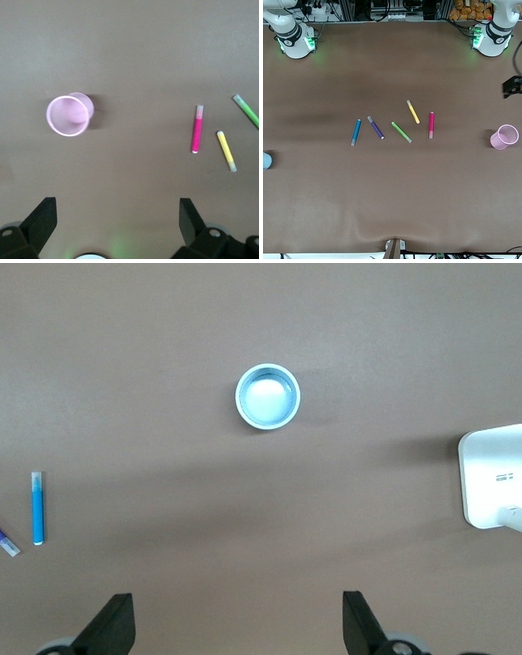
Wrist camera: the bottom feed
**Question:** What's the z-distance of the blue cup seen at (268, 397) from the camera? Roughly is fine.
**Answer:** It's roughly 23 in from the lens.

**Question:** How far does the spot at pixel (93, 552) lie from the point of view of this shot? Roughly is fine.
**Answer:** 25 in, roughly.

**Question:** Compare the spot at pixel (191, 636) with the spot at pixel (277, 275): which one is closer to the camera?
**Answer:** The spot at pixel (277, 275), it seems.

**Question:** need distance the blue cup seen at (268, 397) to the spot at pixel (406, 408)
Roughly is fine.
**Answer:** Best guess: 9 in.

**Question:** How far is the spot at pixel (189, 640) from me, looking through this camera? Roughly is fine.
**Answer:** I'd estimate 26 in.

**Question:** How far off is the spot at pixel (406, 408) from whoever took this picture? Roughly is fine.
**Answer:** 23 in or so.

